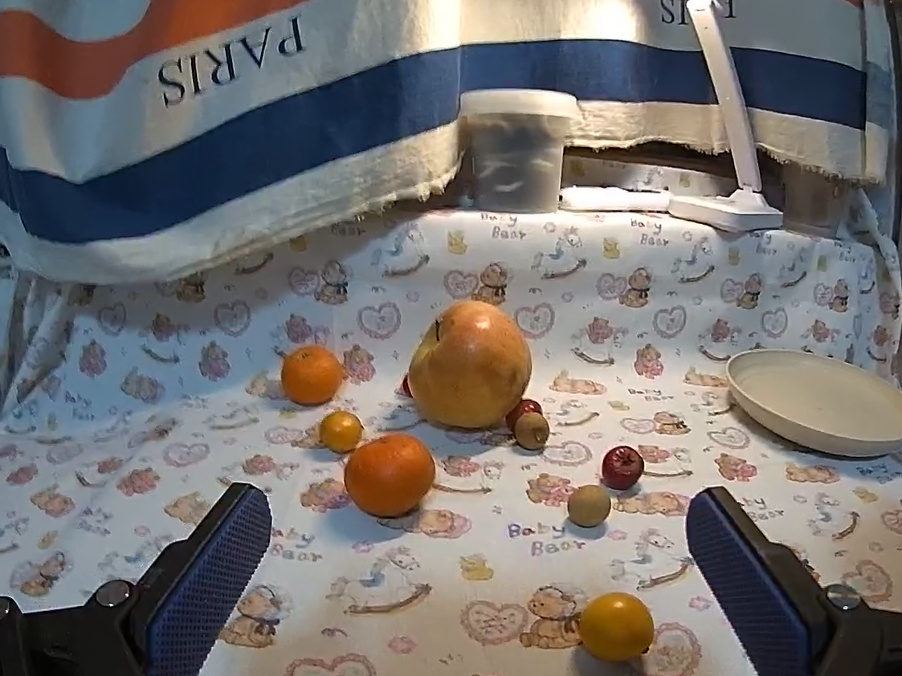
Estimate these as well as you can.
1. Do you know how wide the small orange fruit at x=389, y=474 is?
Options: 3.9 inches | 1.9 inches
1.9 inches
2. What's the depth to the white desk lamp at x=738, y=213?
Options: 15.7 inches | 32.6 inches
15.7 inches
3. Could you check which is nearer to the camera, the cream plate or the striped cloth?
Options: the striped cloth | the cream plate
the striped cloth
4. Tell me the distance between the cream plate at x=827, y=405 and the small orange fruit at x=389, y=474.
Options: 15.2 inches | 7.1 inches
15.2 inches
